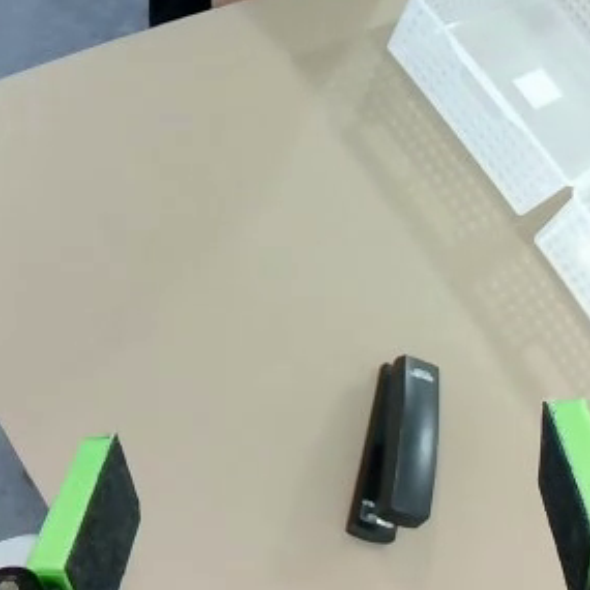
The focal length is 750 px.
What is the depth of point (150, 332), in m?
0.472
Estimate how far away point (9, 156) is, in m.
0.498
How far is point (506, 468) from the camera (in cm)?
50.1
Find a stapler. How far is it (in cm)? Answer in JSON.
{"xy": [398, 446], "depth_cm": 43.5}
